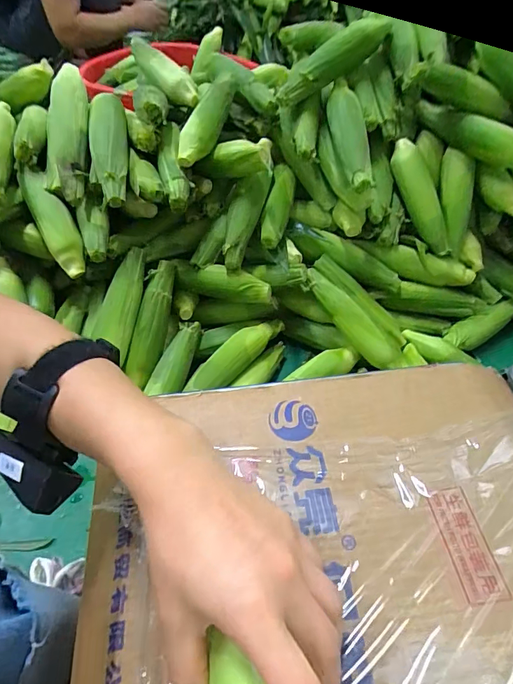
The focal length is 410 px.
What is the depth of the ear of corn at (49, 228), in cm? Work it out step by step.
Endpoints: (26, 166), (79, 277)
True size ≈ 20.8 cm
Size in the image = sqrt((79 - 26)^2 + (277 - 166)^2) = 123 px
Depth = focal length * true size / size in the image = 410 * 20.8 / 123 = 69.3 cm
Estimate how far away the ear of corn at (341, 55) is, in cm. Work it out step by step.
Endpoints: (279, 101), (387, 20)
True size ≈ 22.7 cm
Size in the image = sqrt((387 - 279)^2 + (101 - 20)^2) = 135 px
Depth = focal length * true size / size in the image = 410 * 22.7 / 135 = 68.9 cm
